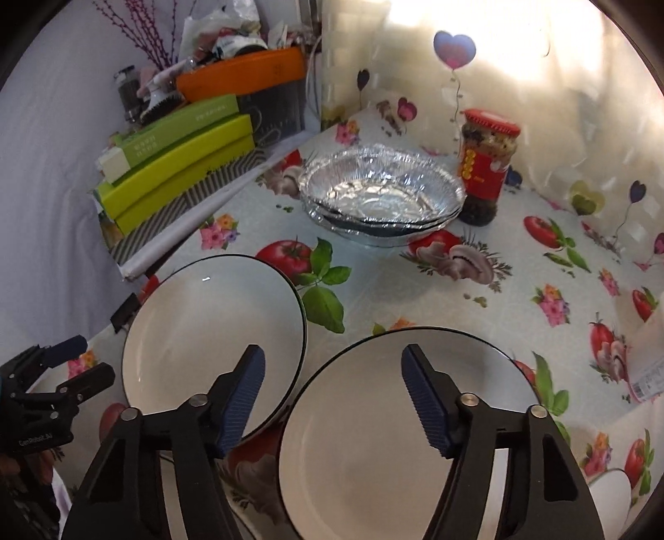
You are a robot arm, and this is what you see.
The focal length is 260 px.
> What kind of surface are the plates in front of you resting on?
They are on a table covered with a pale cloth printed with vegetables and flowers.
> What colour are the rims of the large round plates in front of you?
Black
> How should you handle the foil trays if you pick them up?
Grip them gently by the rim, because thin foil crumples easily.
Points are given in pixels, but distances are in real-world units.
> Checking: how far is point (270, 126) from point (176, 375)?
~498 millimetres
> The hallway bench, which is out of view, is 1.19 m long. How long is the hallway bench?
1.19 m
> Which one is closer to the lens, the red-lidded jar at (485, 165) or point (202, 149), in this image?
It looks like the red-lidded jar at (485, 165) is nearer.
